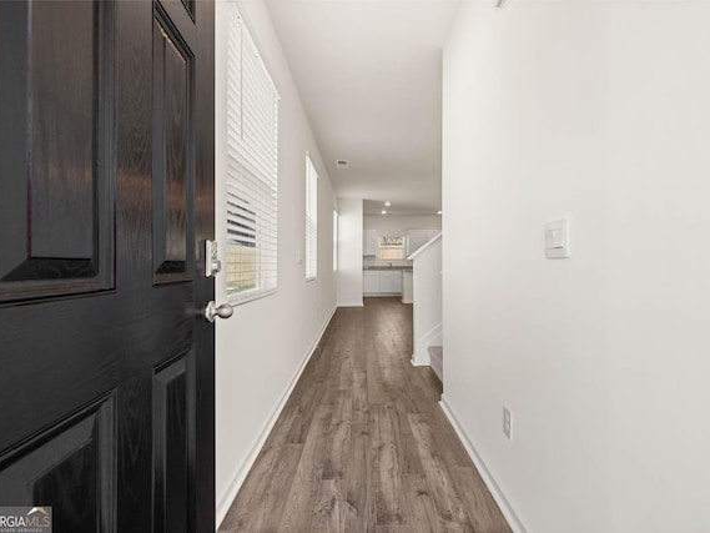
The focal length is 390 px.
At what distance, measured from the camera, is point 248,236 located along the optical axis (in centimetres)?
205

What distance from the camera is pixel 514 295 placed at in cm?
147

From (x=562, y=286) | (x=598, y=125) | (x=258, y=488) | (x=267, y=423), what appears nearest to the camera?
(x=598, y=125)

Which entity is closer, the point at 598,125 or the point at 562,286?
the point at 598,125

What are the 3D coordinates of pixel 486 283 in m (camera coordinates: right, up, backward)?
(0.63, -0.08, -1.82)

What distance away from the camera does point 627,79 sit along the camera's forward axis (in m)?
0.83

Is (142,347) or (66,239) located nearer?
(66,239)

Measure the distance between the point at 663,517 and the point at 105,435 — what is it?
3.50 feet

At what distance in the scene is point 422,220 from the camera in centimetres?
1186

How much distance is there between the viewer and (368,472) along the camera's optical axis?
1.84 meters

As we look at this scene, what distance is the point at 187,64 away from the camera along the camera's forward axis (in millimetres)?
947

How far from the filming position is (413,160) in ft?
18.7

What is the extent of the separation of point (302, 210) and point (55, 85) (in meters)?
3.20

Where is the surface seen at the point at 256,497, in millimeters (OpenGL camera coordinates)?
(-419, -986, -1672)

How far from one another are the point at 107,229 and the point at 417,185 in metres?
7.07

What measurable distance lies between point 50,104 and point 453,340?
2306 mm

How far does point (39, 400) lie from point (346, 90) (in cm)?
347

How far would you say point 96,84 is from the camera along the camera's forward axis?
0.62m

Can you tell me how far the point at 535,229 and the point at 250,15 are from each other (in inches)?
69.8

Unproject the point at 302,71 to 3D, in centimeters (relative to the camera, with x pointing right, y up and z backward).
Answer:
(-42, 159, -317)

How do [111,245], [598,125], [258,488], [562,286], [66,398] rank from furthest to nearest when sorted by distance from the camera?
[258,488]
[562,286]
[598,125]
[111,245]
[66,398]

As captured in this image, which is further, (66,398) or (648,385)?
(648,385)

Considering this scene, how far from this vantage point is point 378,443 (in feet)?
7.00
